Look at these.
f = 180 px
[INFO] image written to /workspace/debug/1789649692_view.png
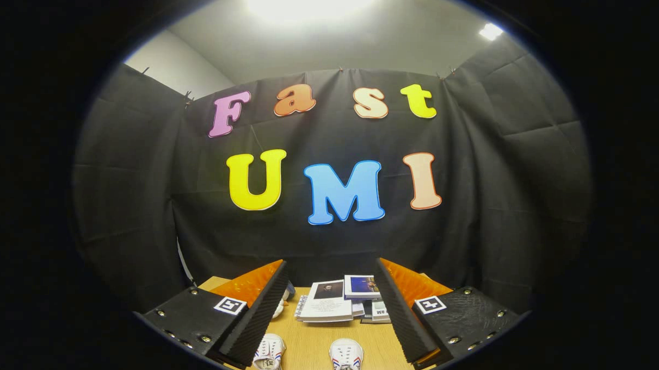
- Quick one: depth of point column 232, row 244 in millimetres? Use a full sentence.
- Looking through the camera, point column 232, row 244 is about 807 mm away.
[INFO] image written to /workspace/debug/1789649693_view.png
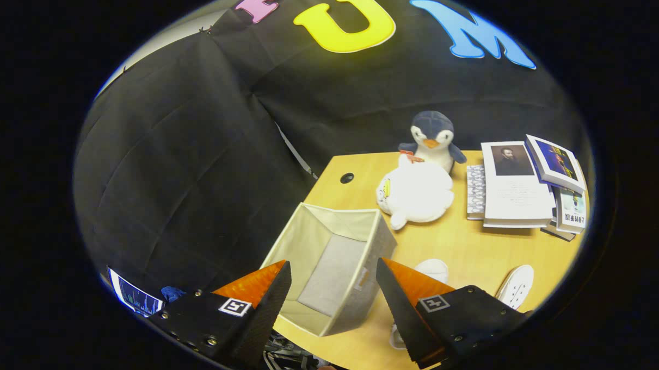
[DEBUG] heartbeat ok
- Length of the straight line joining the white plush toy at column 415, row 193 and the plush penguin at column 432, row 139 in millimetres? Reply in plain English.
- Straight-line distance, the white plush toy at column 415, row 193 to the plush penguin at column 432, row 139: 150 mm.
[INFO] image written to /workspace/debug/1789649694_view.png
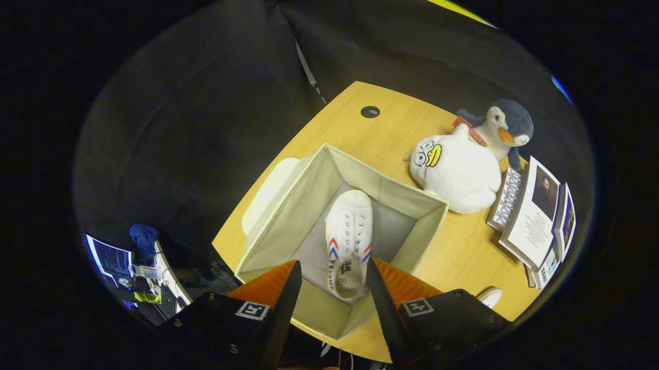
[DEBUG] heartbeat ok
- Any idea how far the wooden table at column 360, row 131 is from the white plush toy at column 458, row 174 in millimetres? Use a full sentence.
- The distance separating the wooden table at column 360, row 131 and the white plush toy at column 458, row 174 is roughly 292 mm.
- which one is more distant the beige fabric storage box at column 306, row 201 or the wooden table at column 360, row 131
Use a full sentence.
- Of the beige fabric storage box at column 306, row 201 and the wooden table at column 360, row 131, the one sitting further away is the wooden table.
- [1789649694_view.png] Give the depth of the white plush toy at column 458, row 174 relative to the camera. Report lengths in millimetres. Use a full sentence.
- Seen from the camera, the white plush toy at column 458, row 174 lies at a depth of 244 mm.
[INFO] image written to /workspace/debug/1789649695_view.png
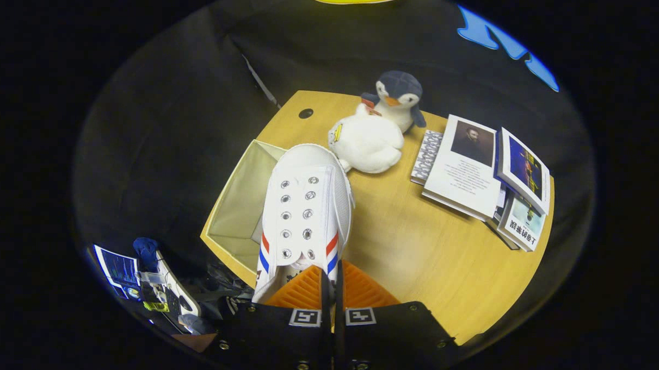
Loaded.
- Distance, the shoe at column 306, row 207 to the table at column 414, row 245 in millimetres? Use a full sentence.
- In the real scene, the shoe at column 306, row 207 and the table at column 414, row 245 are separated by 328 mm, point to point.
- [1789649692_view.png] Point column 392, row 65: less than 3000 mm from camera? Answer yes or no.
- yes
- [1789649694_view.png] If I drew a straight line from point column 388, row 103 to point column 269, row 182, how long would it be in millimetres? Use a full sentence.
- The distance from point column 388, row 103 to point column 269, row 182 is 449 mm.
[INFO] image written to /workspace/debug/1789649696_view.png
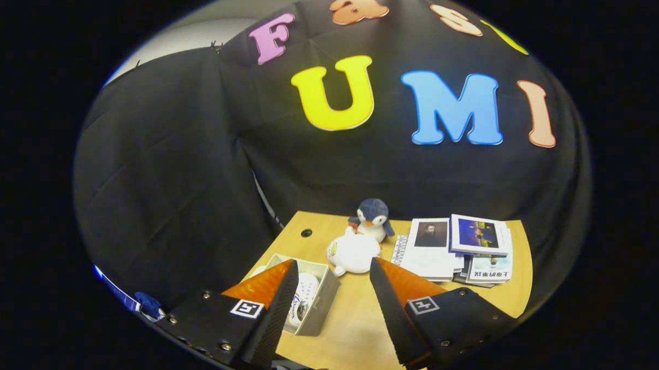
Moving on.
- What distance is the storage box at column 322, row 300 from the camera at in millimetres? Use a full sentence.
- The camera sees the storage box at column 322, row 300 at a depth of 375 mm.
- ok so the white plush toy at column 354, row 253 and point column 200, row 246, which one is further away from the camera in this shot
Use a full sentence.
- Comparing the white plush toy at column 354, row 253 with point column 200, row 246, the object at greater depth is point column 200, row 246.
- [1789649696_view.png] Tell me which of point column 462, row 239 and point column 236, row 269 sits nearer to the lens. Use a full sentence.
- Depth-wise, of point column 462, row 239 and point column 236, row 269, the nearer is point column 462, row 239.
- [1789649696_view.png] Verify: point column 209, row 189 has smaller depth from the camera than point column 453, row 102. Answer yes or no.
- no
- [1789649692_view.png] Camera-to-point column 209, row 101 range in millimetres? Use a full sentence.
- The camera sees point column 209, row 101 at a depth of 961 mm.
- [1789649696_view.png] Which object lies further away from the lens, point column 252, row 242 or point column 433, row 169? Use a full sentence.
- From the camera's viewpoint, the farther of point column 252, row 242 and point column 433, row 169 is point column 252, row 242.
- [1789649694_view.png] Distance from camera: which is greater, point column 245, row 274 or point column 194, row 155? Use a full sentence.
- Of point column 245, row 274 and point column 194, row 155, the camera is farther from point column 194, row 155.
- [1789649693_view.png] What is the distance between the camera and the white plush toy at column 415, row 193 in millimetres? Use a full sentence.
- The depth of the white plush toy at column 415, row 193 is 370 mm.
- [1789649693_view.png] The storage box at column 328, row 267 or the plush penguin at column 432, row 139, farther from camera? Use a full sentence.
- For the storage box at column 328, row 267 versus the plush penguin at column 432, row 139, the deeper object is the storage box.
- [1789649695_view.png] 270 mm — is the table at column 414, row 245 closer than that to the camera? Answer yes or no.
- no
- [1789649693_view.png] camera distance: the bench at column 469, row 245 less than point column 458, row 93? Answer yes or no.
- yes
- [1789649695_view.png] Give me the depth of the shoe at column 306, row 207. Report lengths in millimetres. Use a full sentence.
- The estimated depth of the shoe at column 306, row 207 from the camera is 142 mm.
